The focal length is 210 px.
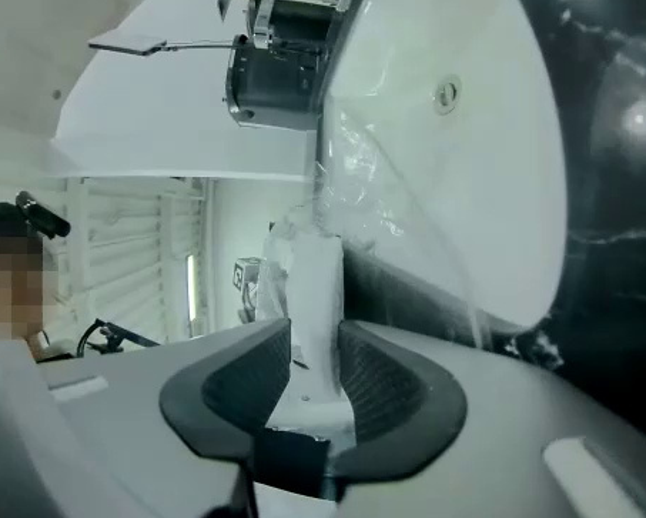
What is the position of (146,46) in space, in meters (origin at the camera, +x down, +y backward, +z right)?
(-1.012, -0.548, -0.901)

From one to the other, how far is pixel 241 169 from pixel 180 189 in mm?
2634

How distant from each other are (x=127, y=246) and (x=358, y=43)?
3.021m

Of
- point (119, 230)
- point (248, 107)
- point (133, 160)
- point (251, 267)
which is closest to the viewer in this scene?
point (251, 267)

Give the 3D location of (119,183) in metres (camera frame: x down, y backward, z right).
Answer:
(-0.636, -1.500, -1.973)

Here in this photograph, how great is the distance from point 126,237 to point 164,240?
792 millimetres

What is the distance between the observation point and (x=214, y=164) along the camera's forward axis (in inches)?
35.53

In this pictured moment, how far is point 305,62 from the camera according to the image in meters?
0.948

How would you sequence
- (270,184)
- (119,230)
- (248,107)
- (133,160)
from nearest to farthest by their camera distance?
(133,160)
(248,107)
(119,230)
(270,184)

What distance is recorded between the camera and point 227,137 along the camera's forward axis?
2.905 ft

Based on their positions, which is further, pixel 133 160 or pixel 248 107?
pixel 248 107

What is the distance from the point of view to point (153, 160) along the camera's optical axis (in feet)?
2.749

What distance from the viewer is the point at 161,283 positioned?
9.550ft

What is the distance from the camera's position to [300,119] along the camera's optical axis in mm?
1124

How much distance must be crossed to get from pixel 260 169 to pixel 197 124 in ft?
1.354

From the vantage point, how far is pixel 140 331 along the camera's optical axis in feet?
7.785

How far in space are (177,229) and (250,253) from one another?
61.10 inches

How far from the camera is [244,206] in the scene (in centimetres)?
418.8

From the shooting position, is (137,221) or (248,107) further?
(137,221)

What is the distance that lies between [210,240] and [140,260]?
1819 mm

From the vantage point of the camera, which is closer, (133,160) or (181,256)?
(133,160)

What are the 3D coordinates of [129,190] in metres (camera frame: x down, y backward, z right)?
(-0.702, -1.902, -2.282)

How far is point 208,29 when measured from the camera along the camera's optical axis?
1148mm
